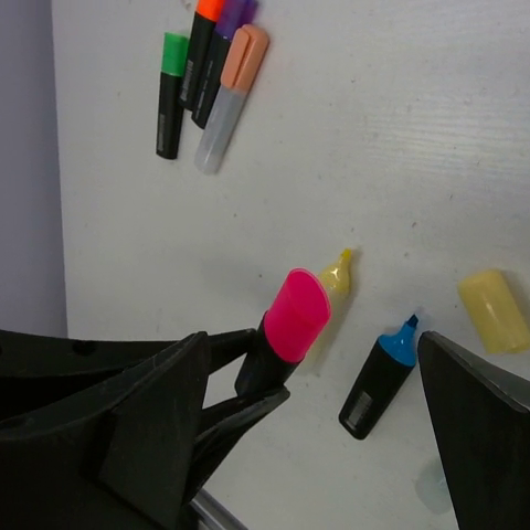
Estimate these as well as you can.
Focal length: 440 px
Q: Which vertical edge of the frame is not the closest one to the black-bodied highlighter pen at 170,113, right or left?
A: Right.
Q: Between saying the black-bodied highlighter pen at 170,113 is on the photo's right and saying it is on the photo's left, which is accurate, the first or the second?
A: The second.
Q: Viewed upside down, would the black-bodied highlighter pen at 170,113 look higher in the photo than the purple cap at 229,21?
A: Yes.
